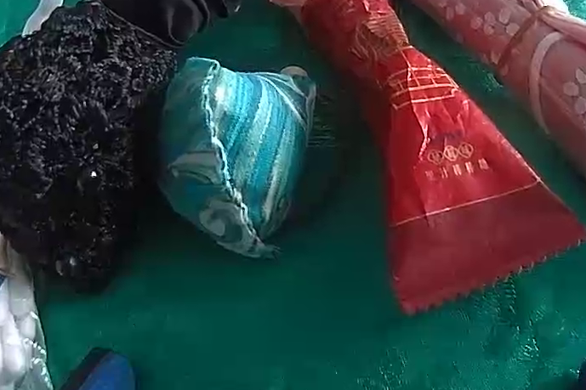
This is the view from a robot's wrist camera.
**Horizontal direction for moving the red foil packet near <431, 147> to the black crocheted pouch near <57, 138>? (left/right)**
left

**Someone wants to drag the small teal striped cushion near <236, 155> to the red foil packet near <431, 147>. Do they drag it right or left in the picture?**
right

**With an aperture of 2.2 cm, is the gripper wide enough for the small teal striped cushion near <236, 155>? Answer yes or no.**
No

